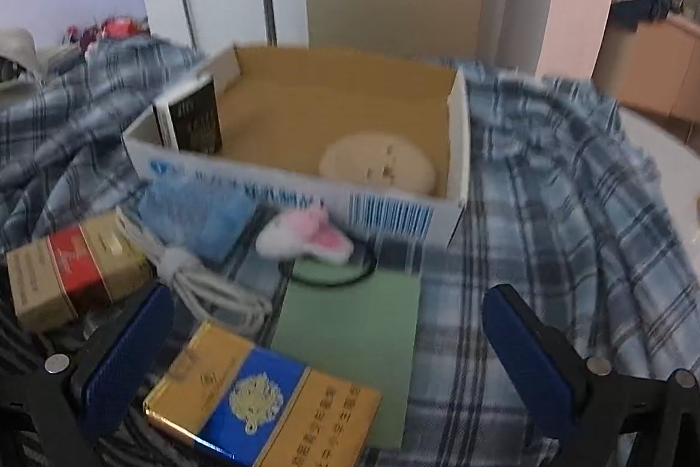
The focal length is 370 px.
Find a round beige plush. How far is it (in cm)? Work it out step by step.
Position in the image: (378, 163)
Endpoints: (324, 151), (435, 169)
Size in pixels = sqrt((435 - 324)^2 + (169 - 151)^2) = 112 px
Actual size: about 7.9 cm
Depth = focal length * actual size / size in pixels = 370 * 7.9 / 112 = 26.1 cm
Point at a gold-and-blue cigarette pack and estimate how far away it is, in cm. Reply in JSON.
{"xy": [267, 415], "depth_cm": 11.9}
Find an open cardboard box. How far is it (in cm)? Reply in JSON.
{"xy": [291, 193], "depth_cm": 22.2}
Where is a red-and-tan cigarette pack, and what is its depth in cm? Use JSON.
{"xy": [78, 268], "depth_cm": 17.0}
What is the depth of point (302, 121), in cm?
32.2
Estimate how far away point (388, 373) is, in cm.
15.5
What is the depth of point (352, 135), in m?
0.30
